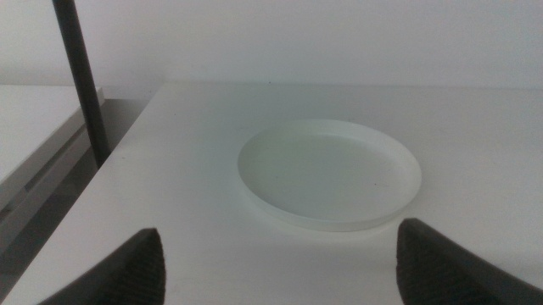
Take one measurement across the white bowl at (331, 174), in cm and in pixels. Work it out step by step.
Real size ≈ 18.0 cm
Edges: (240, 175), (421, 175)
Size in pixels = 421 - 240 = 181 px
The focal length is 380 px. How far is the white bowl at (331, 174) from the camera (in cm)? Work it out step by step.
Distance from the camera = focal length · real size / size in pixels = 380 · 18.0 / 181 = 37.8 cm
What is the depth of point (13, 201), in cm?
41.8
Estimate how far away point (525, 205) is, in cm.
36.3
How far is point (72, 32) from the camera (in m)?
0.38
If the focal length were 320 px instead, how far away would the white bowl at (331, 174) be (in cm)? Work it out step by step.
Distance from the camera = focal length · real size / size in pixels = 320 · 18.0 / 181 = 31.8 cm
